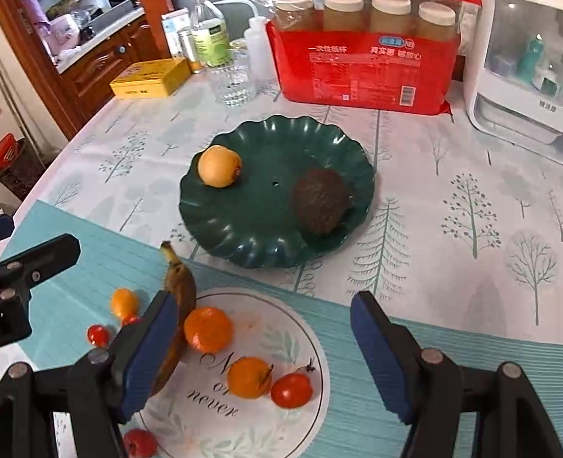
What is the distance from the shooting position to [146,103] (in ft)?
1.875

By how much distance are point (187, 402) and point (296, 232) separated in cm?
21.9

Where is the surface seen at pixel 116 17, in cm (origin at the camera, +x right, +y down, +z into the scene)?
(-92.0, -119.1, 119.4)

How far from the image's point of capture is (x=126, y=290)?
30.3 cm

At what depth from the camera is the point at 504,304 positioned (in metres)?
0.261

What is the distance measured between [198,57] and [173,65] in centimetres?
6.1

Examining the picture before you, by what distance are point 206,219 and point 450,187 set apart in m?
0.320

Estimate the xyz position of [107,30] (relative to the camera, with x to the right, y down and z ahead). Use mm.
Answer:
(-915, -1050, 1136)

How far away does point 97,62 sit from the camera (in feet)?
3.828

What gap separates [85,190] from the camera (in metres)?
0.442

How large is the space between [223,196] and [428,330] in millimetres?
291

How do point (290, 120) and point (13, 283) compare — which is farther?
point (290, 120)

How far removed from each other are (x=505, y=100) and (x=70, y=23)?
1.728 meters

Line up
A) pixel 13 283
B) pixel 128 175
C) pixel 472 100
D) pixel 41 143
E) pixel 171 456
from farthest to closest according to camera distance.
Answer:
pixel 41 143 > pixel 128 175 > pixel 472 100 > pixel 171 456 > pixel 13 283

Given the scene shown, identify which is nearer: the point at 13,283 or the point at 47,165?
the point at 13,283

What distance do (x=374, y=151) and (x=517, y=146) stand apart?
272 millimetres

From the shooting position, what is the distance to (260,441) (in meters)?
0.228

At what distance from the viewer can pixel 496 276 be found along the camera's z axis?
28.0 cm

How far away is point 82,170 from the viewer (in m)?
0.476

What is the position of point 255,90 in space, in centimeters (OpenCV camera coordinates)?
(-4.6, -25.6, 51.6)

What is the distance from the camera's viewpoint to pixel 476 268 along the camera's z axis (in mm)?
291

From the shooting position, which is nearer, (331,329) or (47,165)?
(331,329)

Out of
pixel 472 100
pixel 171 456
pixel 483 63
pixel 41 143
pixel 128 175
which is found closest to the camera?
pixel 171 456
